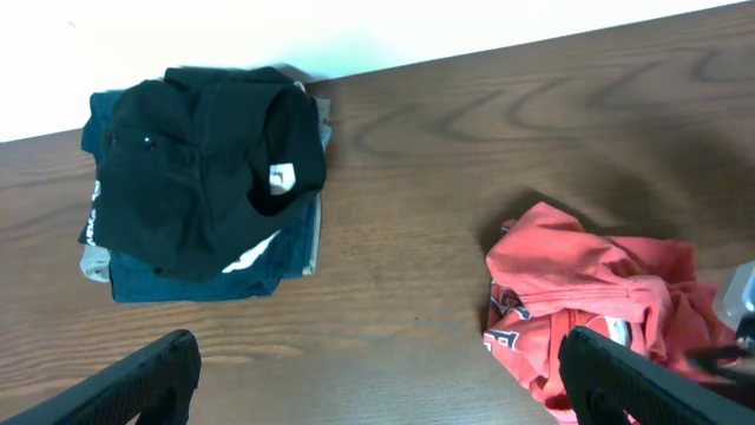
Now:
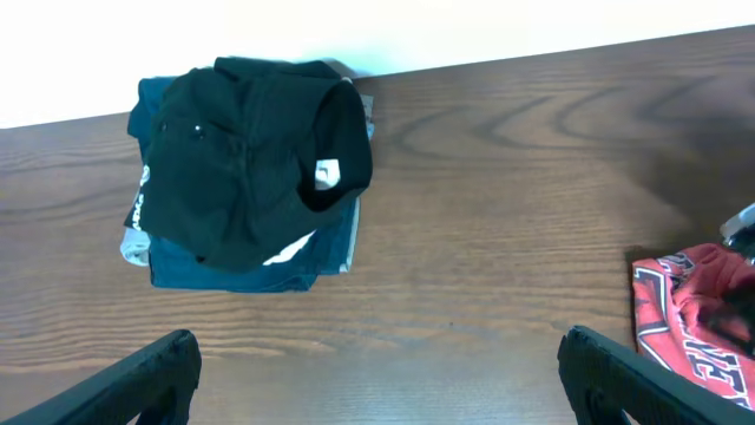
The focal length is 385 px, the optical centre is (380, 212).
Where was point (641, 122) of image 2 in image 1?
[590, 110]
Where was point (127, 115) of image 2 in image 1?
[81, 130]
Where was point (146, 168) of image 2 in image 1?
[97, 182]
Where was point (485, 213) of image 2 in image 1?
[444, 207]
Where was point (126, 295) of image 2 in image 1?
[90, 313]
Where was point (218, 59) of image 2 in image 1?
[169, 70]
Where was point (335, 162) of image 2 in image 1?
[290, 166]
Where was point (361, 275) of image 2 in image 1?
[325, 277]
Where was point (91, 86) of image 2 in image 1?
[41, 103]
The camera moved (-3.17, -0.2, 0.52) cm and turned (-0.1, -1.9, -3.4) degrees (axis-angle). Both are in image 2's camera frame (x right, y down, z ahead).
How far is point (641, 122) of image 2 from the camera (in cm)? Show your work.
Same point in image 1: (590, 110)
Lens distortion: small
Without the rotation = (590, 110) rotated by (0.1, 1.9, 3.4) degrees = (613, 121)
Disparity in x = 613 - 641 = -28 px
Pixels from centre = 613 - 380 = 233 px
Depth = (focal length · move right - pixels from centre · move ahead) / disparity = (385 · (-3.17) - 233 · 0.52) / (-28) = (-1220.45 - 121.16) / (-28) = -1341.61 / (-28) = 47.9 cm
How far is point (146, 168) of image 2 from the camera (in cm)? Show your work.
Same point in image 1: (97, 182)
Lens distortion: small
Without the rotation = (97, 182) rotated by (0.1, 1.9, 3.4) degrees = (118, 166)
Disparity in x = 118 - 146 = -28 px
Pixels from centre = 118 - 380 = -262 px
Depth = (focal length · move right - pixels from centre · move ahead) / disparity = (385 · (-3.17) - (-262) · 0.52) / (-28) = (-1220.45 - (-136.24)) / (-28) = -1084.21 / (-28) = 38.7 cm
